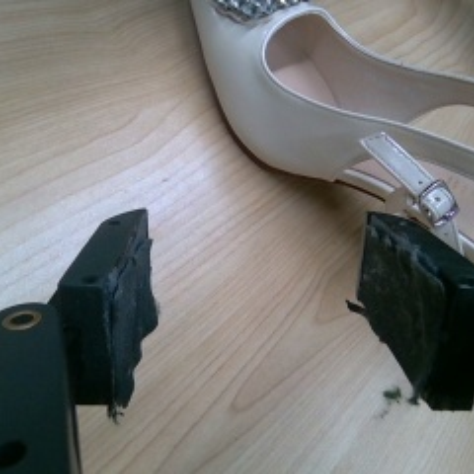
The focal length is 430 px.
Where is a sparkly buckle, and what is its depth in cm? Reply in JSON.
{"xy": [435, 200], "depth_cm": 15.4}
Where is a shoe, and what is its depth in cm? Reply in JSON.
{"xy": [324, 109], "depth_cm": 18.1}
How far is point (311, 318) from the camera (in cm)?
20.0
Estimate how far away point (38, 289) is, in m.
0.159
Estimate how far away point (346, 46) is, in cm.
22.5
